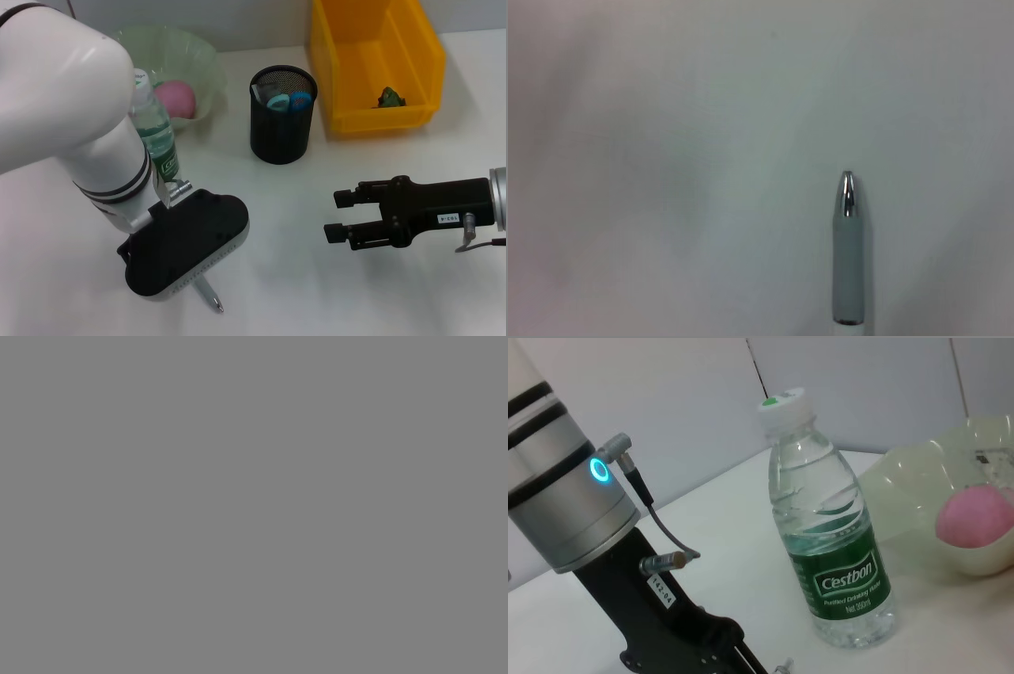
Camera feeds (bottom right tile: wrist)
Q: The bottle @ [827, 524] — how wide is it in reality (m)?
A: Approximately 0.057m.
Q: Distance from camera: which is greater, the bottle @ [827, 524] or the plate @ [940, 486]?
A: It would be the plate.
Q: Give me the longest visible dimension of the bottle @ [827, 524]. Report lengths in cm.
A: around 17.7cm
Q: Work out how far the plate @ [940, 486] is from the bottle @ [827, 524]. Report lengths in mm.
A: About 220mm, straight-line.
